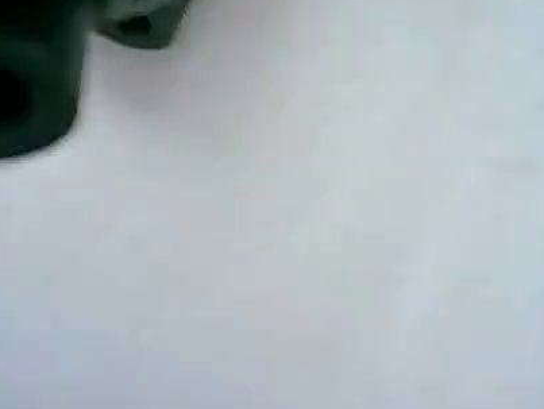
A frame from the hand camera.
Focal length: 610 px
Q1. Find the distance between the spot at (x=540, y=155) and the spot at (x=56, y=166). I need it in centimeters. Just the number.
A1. 17.0

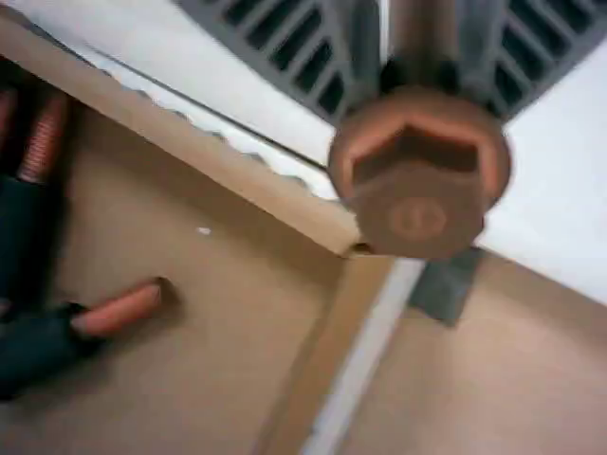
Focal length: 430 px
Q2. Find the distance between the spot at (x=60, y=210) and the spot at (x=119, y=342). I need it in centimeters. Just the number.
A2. 7.7

